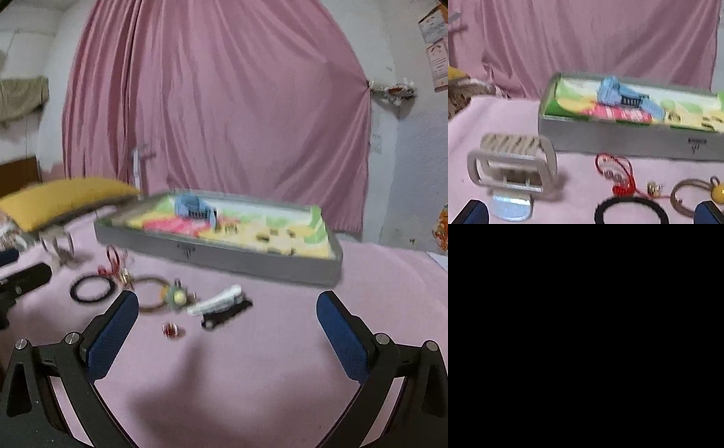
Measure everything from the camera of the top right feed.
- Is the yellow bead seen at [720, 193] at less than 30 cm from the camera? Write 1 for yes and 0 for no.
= 1
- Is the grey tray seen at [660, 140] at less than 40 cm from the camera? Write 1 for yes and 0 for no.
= 1
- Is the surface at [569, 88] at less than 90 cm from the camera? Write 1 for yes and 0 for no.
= 1
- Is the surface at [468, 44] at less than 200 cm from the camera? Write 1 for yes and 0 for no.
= 1
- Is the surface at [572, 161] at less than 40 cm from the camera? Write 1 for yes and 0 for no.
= 1
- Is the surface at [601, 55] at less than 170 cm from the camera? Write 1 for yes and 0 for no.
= 1
